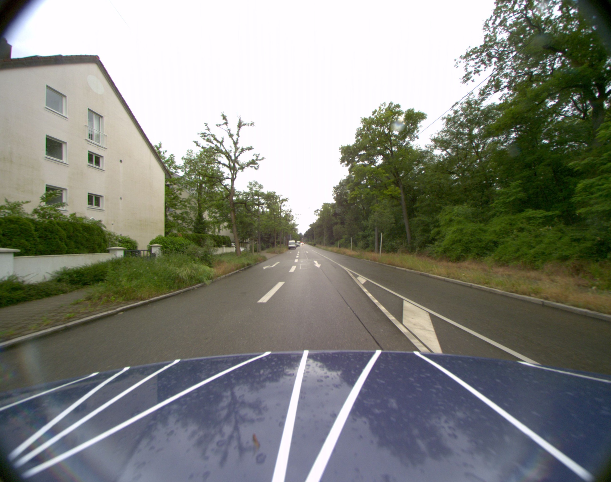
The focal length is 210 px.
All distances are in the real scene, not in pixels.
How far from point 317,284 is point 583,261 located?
11.9 m

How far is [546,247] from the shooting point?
35.9 feet

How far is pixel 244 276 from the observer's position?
1123cm

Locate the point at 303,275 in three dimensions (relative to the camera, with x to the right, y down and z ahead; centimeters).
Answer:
(-16, 163, 1070)

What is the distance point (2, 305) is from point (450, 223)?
23.5 metres

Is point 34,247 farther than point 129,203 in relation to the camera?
No

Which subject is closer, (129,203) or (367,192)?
(129,203)

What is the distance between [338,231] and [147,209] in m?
26.8

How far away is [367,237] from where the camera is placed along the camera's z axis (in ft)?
138

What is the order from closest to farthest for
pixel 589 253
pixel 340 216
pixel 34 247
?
pixel 34 247, pixel 589 253, pixel 340 216

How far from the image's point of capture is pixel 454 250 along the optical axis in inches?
621

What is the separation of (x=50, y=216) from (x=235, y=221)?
9.38 metres

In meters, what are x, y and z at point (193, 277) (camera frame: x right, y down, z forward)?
(-4.26, 1.28, 8.12)

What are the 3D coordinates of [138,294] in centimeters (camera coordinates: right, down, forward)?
(-468, 143, 597)

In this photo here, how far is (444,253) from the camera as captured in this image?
16252 millimetres

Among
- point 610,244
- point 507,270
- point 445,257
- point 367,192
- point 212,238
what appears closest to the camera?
point 610,244

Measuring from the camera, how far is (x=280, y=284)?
8848mm

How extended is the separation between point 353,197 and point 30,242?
78.7ft

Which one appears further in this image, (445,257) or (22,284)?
(445,257)

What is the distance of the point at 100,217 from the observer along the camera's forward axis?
14.0m

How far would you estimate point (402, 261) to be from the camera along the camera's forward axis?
43.6 feet

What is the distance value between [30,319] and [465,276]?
43.4 ft

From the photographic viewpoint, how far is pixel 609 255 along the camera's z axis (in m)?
9.07
